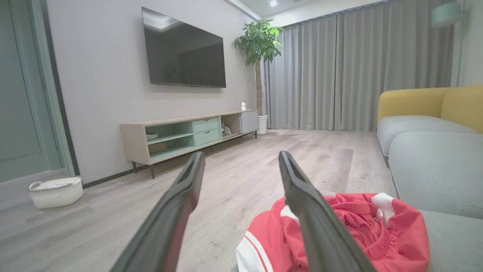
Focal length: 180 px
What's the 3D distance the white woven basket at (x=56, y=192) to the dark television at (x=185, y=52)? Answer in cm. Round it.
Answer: Straight line: 182 cm.
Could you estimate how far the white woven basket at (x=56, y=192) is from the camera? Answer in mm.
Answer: 1231 mm or so.
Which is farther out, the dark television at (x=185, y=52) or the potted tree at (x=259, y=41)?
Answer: The potted tree is further.
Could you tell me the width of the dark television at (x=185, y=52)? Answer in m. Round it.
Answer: Roughly 0.74 m.
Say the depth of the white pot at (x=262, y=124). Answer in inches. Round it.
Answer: The camera is 137 in from the white pot at (x=262, y=124).
